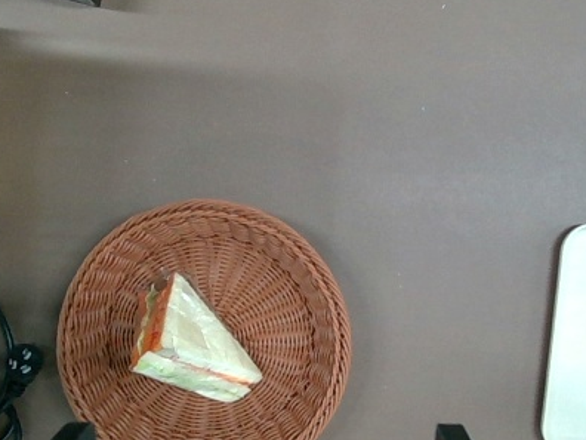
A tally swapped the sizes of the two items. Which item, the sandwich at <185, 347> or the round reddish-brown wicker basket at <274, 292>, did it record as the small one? the round reddish-brown wicker basket
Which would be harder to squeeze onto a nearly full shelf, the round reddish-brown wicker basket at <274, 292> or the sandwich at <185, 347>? the round reddish-brown wicker basket
